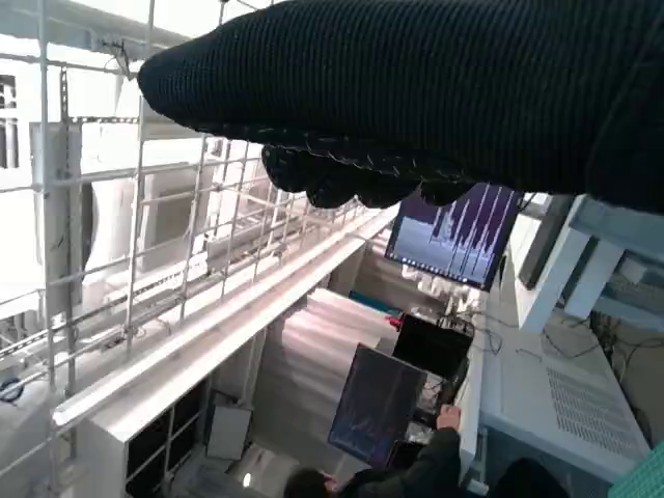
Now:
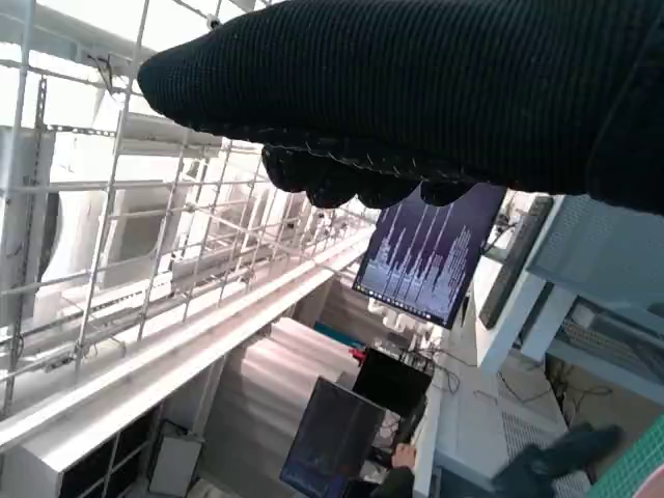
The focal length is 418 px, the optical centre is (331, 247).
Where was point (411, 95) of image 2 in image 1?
on the gripper
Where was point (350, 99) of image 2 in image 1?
on the gripper
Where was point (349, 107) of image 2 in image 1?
on the gripper
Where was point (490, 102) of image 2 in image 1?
on the gripper
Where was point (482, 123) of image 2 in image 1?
on the gripper
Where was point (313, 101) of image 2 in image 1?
on the gripper
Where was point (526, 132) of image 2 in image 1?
on the gripper
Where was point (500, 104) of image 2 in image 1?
on the gripper
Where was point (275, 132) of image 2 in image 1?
on the gripper
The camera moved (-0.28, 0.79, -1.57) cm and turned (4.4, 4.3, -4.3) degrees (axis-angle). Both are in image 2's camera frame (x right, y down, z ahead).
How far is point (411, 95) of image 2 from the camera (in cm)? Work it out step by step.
Same point in image 1: it moves with the camera, so can't triangulate
Estimated depth: about 5.9 cm
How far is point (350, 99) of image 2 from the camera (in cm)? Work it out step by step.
Same point in image 1: it moves with the camera, so can't triangulate
Estimated depth: about 6.2 cm
